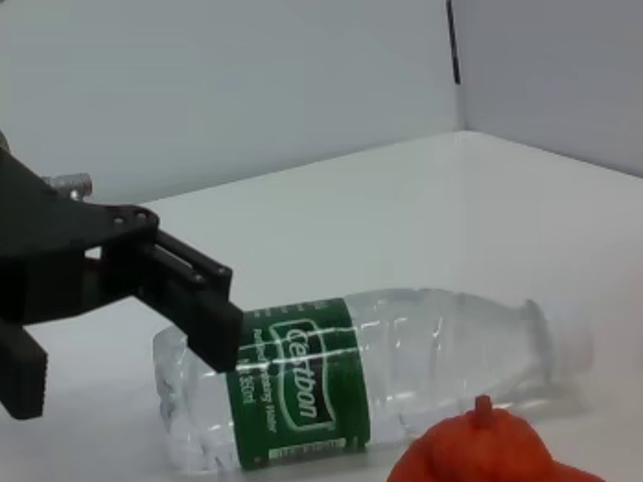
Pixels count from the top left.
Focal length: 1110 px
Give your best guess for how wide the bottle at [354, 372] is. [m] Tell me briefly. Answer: To fit around the bottle at [354, 372], the fingers should spread 0.061 metres.
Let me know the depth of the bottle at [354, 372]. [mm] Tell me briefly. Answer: From the viewpoint of this photo, the bottle at [354, 372] is 442 millimetres away.
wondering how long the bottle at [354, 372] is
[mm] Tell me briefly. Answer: Judging from the image, the bottle at [354, 372] is about 175 millimetres long.
